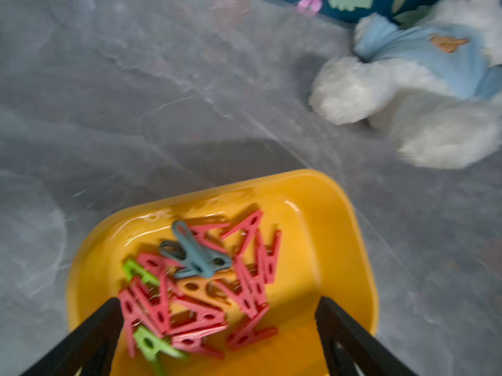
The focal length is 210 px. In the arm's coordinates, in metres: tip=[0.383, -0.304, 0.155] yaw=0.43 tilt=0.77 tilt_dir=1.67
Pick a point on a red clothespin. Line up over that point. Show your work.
Red clothespin: at (244, 336)
Where the gripper would land: (187, 275)
Gap right in the image ≈ 0.064 m
Gap up in the image ≈ -0.060 m
Image right, in the arm's axes = (cos(yaw), sin(yaw)) = (cos(0.43), sin(0.43)) = (0.909, 0.417)
Image up, in the arm's axes = (-sin(yaw), cos(yaw)) = (-0.417, 0.909)
Move = gap right · image right + gap up · image up = 0.064 · (0.909, 0.417) + (-0.060) · (-0.417, 0.909) = (0.083, -0.028) m
Goal = tip + move = (0.383, -0.304) + (0.083, -0.028) = (0.466, -0.332) m
Distance to move = √(0.083² + (-0.028)²) = 0.088 m
Lined up before moving (within 0.02 m)? 0.088 ≥ 0.02, so no
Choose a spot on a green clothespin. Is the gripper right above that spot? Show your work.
Green clothespin: at (150, 343)
Where the gripper would land: (187, 275)
Gap right in the image ≈ -0.029 m
Gap up in the image ≈ -0.057 m
Image right, in the arm's axes = (cos(yaw), sin(yaw)) = (cos(0.43), sin(0.43)) = (0.909, 0.417)
Image up, in the arm's axes = (-sin(yaw), cos(yaw)) = (-0.417, 0.909)
Move = gap right · image right + gap up · image up = -0.029 · (0.909, 0.417) + (-0.057) · (-0.417, 0.909) = (-0.003, -0.064) m
Goal = tip + move = (0.383, -0.304) + (-0.003, -0.064) = (0.380, -0.368) m
Distance to move = √((-0.003)² + (-0.064)²) = 0.064 m
Lined up (within 0.02 m)? 0.064 ≥ 0.02, so no
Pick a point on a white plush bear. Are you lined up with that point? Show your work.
White plush bear: at (437, 110)
Where the gripper would land: (187, 275)
Gap right in the image ≈ 0.203 m
Gap up in the image ≈ 0.136 m
Image right, in the arm's axes = (cos(yaw), sin(yaw)) = (cos(0.43), sin(0.43)) = (0.909, 0.417)
Image up, in the arm's axes = (-sin(yaw), cos(yaw)) = (-0.417, 0.909)
Move = gap right · image right + gap up · image up = 0.203 · (0.909, 0.417) + 0.136 · (-0.417, 0.909) = (0.128, 0.208) m
Goal = tip + move = (0.383, -0.304) + (0.128, 0.208) = (0.511, -0.096) m
Distance to move = √(0.128² + 0.208²) = 0.244 m
Lined up (within 0.02 m)? 0.244 ≥ 0.02, so no
